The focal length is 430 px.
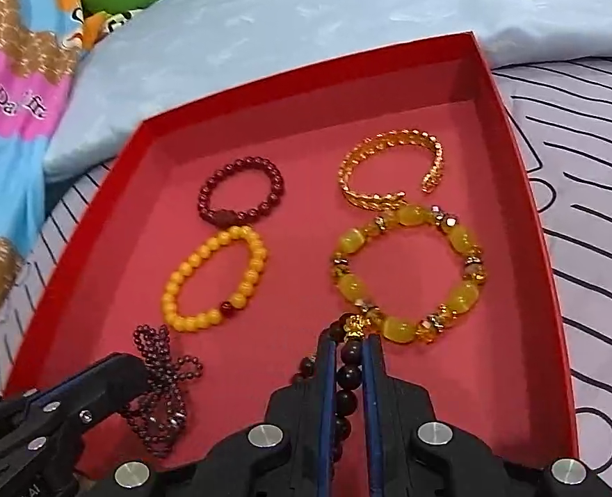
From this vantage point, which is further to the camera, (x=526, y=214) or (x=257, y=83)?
(x=257, y=83)

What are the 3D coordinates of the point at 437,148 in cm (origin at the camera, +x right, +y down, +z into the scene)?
(6.9, -5.3, 21.6)

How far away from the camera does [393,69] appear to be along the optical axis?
0.241 m

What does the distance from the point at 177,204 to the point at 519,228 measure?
22.4 centimetres

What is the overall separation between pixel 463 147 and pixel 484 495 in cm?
19.8

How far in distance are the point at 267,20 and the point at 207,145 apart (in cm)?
16.7

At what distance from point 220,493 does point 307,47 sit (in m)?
0.313

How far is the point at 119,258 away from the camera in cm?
26.8

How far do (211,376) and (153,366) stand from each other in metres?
0.030

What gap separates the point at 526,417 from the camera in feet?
0.416

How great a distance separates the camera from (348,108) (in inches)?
10.50

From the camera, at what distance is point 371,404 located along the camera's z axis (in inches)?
3.56

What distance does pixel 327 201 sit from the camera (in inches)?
9.32

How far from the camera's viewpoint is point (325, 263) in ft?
0.686

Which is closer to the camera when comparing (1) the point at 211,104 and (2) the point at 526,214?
(2) the point at 526,214

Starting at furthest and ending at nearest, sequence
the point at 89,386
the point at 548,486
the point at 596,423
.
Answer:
the point at 89,386, the point at 596,423, the point at 548,486

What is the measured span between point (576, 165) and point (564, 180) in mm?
13

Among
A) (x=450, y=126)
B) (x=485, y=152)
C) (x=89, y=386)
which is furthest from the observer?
(x=450, y=126)

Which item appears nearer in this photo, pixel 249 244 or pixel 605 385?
pixel 605 385

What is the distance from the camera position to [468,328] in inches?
6.22

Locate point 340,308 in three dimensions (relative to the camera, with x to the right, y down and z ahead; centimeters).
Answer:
(1.5, 2.7, 19.0)

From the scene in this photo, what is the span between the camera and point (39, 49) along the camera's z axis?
0.524m

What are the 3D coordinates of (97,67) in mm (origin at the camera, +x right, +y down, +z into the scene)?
(-314, -263, 543)
